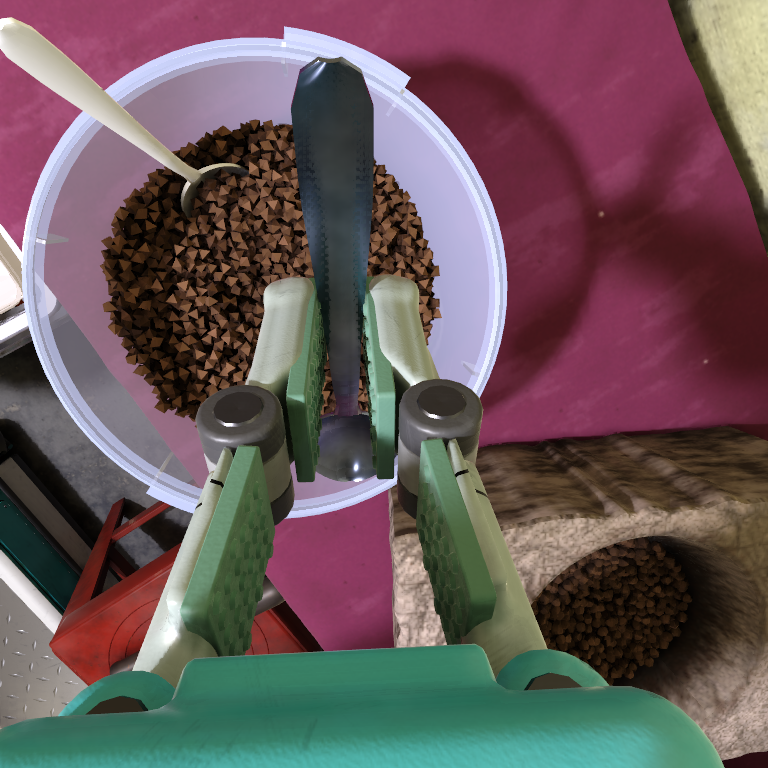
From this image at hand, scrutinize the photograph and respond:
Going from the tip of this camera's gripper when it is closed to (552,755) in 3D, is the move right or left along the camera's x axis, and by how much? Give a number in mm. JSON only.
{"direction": "right", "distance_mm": 24}

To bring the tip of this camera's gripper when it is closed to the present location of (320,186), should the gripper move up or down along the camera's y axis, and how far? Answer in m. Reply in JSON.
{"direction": "up", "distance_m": 0.030}

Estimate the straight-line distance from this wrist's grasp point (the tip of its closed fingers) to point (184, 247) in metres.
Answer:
0.199

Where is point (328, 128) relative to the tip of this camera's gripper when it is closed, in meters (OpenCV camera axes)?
(0.000, -0.036, -0.037)

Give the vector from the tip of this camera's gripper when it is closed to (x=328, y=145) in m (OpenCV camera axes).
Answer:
(0.000, -0.035, -0.034)

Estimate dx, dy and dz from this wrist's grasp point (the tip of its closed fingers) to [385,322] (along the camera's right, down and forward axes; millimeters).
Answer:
(10, -6, -13)

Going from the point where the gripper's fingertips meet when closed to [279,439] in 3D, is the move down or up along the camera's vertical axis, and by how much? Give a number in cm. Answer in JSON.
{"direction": "down", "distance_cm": 1.7}

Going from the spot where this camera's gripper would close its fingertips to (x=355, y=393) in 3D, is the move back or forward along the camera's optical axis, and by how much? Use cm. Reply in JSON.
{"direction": "forward", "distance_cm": 3.2}

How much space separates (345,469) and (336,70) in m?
0.166

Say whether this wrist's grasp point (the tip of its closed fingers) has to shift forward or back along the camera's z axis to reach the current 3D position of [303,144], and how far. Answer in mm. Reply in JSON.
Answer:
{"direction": "back", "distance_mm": 34}

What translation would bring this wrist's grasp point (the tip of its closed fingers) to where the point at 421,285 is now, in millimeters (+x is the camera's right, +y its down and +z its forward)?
(31, -48, 192)

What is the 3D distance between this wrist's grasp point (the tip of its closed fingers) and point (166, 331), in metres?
0.208

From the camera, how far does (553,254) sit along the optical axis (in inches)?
15.56

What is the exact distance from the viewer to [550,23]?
353 mm

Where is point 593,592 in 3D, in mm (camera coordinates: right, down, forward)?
(138, 138, 384)

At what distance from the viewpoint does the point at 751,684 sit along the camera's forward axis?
0.357 m

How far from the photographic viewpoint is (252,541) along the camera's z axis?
95 mm

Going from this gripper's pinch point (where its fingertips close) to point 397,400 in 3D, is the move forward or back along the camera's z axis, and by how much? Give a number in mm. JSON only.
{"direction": "back", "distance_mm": 19}
